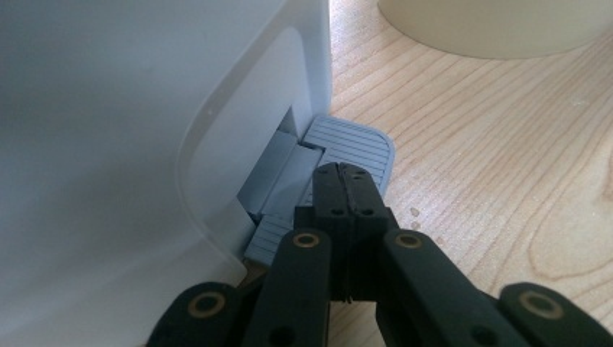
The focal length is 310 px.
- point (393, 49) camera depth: 0.172 m
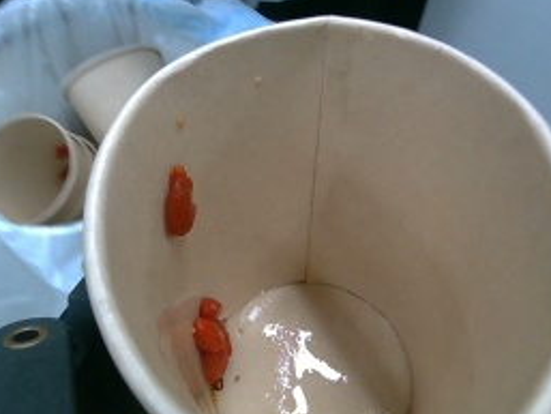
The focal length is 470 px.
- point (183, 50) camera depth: 0.307 m
